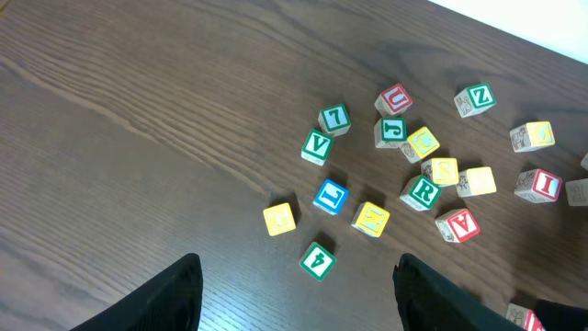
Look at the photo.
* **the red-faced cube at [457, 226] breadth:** 39 mm.
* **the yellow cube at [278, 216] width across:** 30 mm.
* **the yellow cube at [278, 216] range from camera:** 331 mm.
